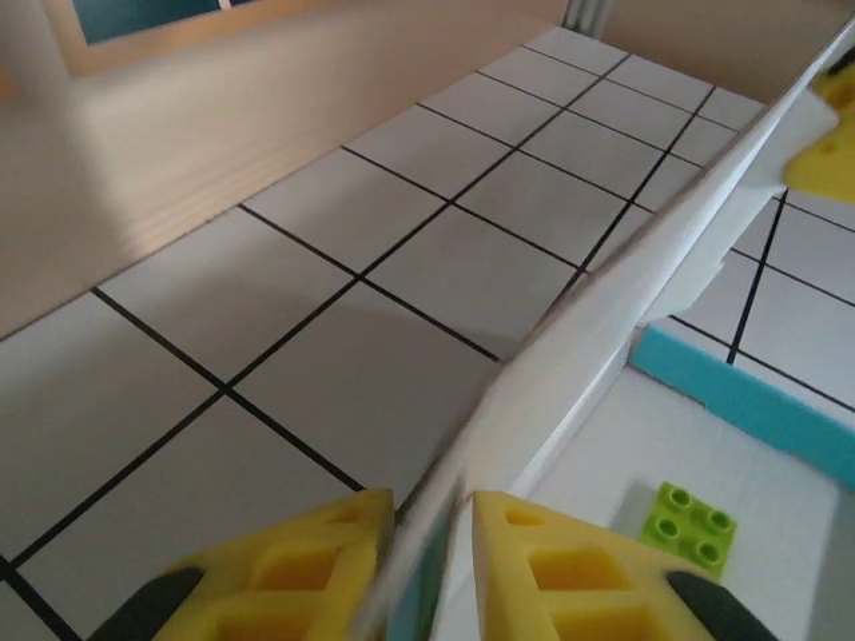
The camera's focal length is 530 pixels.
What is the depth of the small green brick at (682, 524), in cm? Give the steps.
Actual size: about 3.4 cm
Opposite edges: (651, 510), (729, 547)
Size in the image = sqrt((729 - 651)^2 + (547 - 510)^2) = 86 px
Depth = focal length * actual size / size in the image = 530 * 3.4 / 86 = 21.0 cm
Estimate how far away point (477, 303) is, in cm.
30.6
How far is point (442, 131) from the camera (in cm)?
43.0
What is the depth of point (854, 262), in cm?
38.4
